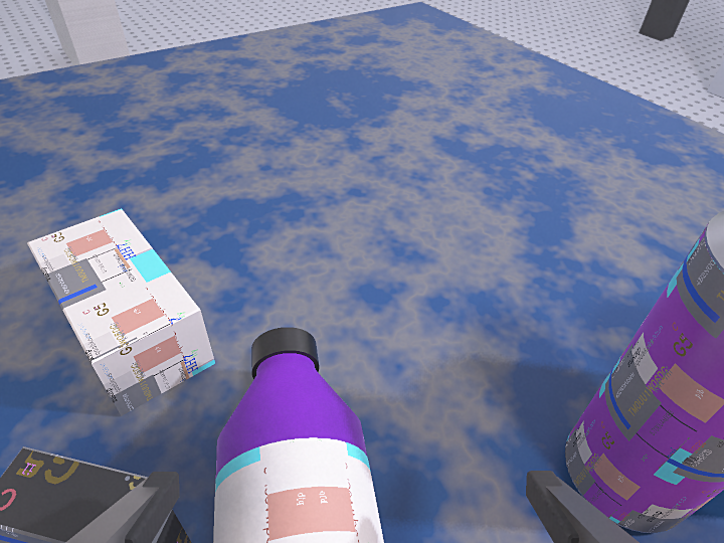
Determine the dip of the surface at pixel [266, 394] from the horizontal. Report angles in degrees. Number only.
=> 32
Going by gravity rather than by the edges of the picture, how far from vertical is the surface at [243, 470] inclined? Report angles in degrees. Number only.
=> 56
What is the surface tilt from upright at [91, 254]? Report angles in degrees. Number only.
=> 90
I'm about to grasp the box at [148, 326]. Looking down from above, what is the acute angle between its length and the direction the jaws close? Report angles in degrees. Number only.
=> 51
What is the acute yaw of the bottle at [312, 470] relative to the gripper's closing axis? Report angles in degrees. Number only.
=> 81
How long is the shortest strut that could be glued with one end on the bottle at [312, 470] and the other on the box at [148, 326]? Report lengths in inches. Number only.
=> 1.1
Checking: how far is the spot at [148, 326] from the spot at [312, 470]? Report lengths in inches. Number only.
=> 4.1
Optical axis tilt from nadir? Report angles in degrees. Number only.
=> 46
